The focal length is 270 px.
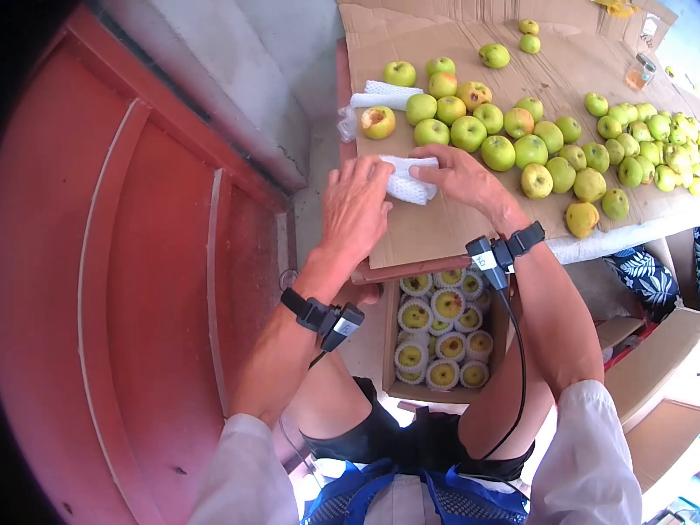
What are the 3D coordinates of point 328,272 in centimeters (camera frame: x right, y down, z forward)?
(-2.5, 1.2, 31.1)

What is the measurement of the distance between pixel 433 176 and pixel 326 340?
0.865ft

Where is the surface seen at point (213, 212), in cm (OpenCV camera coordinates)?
(-33.0, -12.0, 57.6)

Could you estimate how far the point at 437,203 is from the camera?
1.362ft

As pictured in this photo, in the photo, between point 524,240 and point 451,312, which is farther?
point 451,312

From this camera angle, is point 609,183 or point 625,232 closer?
point 625,232

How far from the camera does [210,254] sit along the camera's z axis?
552mm

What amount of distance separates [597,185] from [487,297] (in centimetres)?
44.3

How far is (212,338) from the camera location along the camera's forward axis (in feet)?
1.658

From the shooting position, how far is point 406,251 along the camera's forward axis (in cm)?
41.5

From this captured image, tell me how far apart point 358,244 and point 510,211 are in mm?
187

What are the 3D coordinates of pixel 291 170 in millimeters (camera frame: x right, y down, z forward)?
(-206, -312, 865)

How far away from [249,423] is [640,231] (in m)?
0.736

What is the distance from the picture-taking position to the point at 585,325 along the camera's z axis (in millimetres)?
208

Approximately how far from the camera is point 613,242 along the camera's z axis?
0.312 metres

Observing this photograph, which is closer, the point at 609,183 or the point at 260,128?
the point at 609,183

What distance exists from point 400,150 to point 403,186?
0.130 m

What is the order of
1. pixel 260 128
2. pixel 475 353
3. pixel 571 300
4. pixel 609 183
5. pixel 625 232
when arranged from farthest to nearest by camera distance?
pixel 260 128, pixel 475 353, pixel 609 183, pixel 625 232, pixel 571 300

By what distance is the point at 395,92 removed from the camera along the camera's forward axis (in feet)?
1.545

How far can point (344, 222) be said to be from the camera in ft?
1.056

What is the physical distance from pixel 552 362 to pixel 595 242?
264 millimetres

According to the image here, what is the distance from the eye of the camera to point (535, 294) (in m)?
0.256

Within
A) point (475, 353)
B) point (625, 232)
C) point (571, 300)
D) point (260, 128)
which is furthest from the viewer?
point (260, 128)
